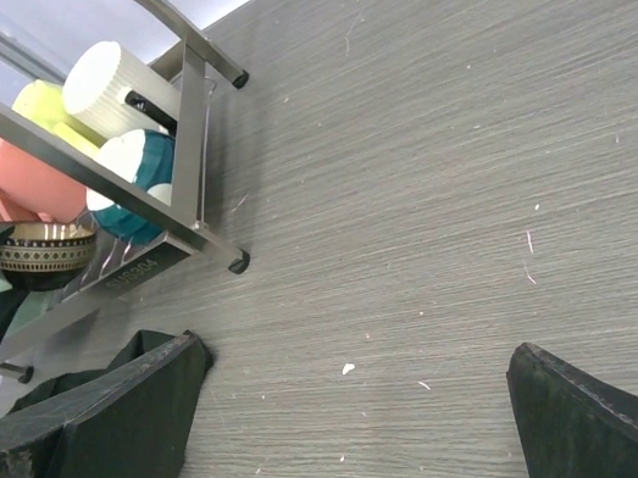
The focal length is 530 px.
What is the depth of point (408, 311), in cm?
37.1
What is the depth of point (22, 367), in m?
0.670
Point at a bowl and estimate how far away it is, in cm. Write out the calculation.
Pixel: (44, 256)
Opposite edges: (39, 222), (39, 290)
Apparent span = 290 − 222 = 68 px
Actual span ≈ 7.1 cm
Distance from the camera = focal length × actual span ÷ apparent span = 530 × 7.1 ÷ 68 = 55.3 cm
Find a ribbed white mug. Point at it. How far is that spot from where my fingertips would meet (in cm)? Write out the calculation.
Where the fingertips would meet: at (352, 354), depth ≈ 14.9 cm
Ribbed white mug: at (109, 73), depth ≈ 49.8 cm
Forward = object depth − fingertip depth = 49.8 − 14.9 = 34.9 cm
Right of the fingertips ≈ -23.9 cm
Down from the fingertips ≈ -22.5 cm
Total distance = √(forward² + right² + down²) = √(34.9² + (-23.9)² + (-22.5)²) = 47.9 cm
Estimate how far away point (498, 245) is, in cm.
34.9
